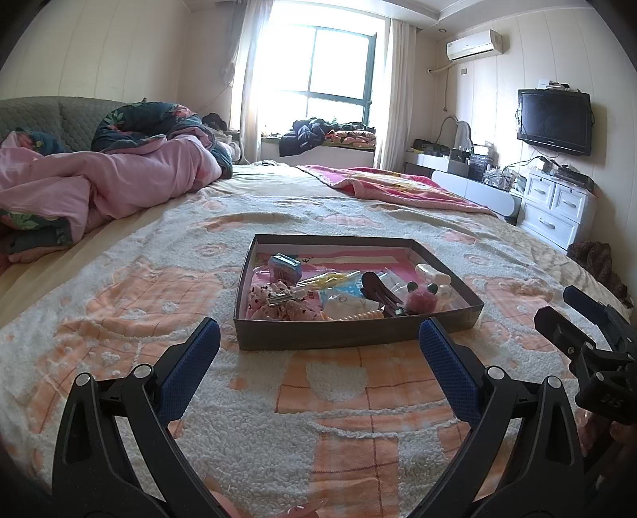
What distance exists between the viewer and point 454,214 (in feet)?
2.79

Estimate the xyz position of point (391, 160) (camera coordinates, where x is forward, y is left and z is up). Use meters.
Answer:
(2.792, -0.910, 1.159)

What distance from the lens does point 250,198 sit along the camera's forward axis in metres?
0.77

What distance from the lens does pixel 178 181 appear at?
2.337ft

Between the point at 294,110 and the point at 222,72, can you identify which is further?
the point at 294,110

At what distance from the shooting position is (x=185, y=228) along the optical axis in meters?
0.52

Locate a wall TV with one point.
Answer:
[553, 119]

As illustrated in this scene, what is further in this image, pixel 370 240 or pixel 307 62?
pixel 307 62

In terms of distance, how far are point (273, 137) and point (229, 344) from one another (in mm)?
2879

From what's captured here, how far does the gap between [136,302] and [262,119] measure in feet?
9.29

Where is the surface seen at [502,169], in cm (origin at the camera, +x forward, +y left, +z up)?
(175.8, -177.7, 81.5)

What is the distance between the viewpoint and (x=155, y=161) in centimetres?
62.5

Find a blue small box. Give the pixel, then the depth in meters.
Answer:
(284,267), 0.335 meters

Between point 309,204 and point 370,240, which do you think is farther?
point 309,204

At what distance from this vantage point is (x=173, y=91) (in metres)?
2.02

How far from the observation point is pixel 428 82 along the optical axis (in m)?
2.46

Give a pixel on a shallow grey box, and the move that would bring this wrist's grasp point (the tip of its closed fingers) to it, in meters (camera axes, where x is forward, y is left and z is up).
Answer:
(350, 337), offset (0.106, -0.034, -0.049)

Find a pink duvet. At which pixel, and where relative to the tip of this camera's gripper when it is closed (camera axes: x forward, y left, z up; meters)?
(119, 183), offset (0.367, 0.553, 0.230)

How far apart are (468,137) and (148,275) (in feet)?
9.98

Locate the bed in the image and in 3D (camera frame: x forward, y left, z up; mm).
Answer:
(119, 318), at (218, 242, -79)

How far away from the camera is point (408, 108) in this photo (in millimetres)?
2560

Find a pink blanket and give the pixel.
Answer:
[393, 187]

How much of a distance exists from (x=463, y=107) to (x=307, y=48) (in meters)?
2.26
